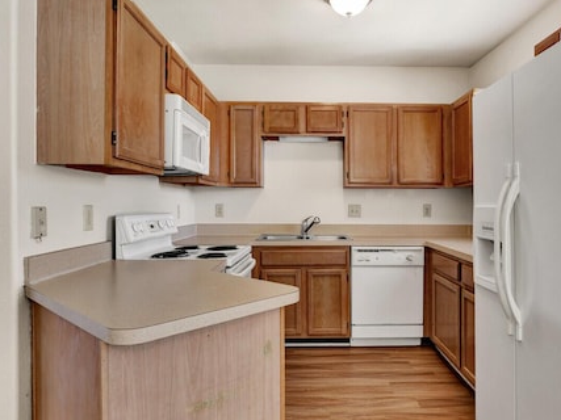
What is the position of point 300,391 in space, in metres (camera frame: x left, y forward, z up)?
(-0.13, 2.47, -1.12)

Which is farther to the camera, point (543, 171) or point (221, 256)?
point (221, 256)

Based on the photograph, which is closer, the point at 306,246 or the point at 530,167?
the point at 530,167

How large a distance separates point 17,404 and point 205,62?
10.0ft

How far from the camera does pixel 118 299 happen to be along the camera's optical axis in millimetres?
1270

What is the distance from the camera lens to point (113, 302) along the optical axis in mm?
1236

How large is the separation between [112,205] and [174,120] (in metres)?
0.58

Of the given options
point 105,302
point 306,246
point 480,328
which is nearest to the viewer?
point 105,302

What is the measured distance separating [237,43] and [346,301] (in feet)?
7.55

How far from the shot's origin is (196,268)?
1859mm

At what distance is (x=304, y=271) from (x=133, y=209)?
138 cm

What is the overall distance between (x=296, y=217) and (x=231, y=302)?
104 inches

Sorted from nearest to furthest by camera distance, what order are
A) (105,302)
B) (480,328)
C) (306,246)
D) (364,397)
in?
(105,302) → (480,328) → (364,397) → (306,246)

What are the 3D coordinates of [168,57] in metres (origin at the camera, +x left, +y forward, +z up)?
(0.60, 2.21, 0.85)

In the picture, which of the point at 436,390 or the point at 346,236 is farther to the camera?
the point at 346,236

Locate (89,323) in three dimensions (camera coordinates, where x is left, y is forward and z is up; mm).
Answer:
(474, 1060, -285)

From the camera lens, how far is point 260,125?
11.6 feet

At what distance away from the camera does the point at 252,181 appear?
3.57m

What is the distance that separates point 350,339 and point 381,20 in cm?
247

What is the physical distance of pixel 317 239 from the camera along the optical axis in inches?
140

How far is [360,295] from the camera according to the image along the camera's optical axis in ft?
10.4

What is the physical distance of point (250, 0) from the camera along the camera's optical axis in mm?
2519

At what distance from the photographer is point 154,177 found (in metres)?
2.89
